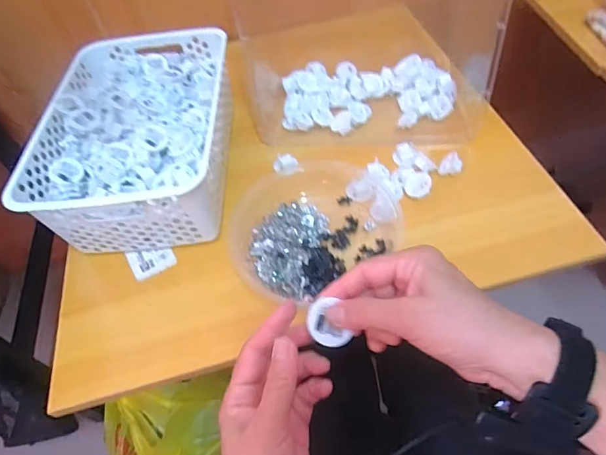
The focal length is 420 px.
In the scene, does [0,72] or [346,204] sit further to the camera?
[0,72]

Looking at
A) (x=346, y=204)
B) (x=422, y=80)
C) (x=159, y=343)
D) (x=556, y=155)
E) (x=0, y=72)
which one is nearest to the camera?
(x=159, y=343)

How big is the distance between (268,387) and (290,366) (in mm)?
19

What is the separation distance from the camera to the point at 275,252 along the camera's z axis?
1.552 ft

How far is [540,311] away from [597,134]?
16.16 inches

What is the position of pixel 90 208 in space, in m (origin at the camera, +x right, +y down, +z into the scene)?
(-0.221, -0.020, 0.441)

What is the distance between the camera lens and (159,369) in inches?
17.68

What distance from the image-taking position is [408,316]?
0.251 metres

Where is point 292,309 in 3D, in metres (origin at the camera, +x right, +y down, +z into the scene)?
(-0.008, 0.061, 0.314)

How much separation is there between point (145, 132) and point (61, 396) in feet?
0.924

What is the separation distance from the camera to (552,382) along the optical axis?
22.9 centimetres

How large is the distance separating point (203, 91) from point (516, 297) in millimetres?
824

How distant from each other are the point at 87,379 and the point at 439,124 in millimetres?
522

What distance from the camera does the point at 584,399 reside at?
224 millimetres

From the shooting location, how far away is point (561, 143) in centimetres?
100.5

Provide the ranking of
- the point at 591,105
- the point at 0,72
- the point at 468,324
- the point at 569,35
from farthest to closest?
the point at 591,105 → the point at 0,72 → the point at 569,35 → the point at 468,324

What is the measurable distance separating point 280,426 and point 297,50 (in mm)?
613

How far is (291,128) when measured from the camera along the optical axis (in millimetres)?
595

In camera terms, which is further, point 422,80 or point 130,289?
point 422,80

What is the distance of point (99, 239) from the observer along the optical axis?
0.478 m

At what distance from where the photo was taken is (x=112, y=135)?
0.486m

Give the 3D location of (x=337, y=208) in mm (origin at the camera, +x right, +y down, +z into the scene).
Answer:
(43, -23, 511)

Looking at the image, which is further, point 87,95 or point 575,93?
point 575,93
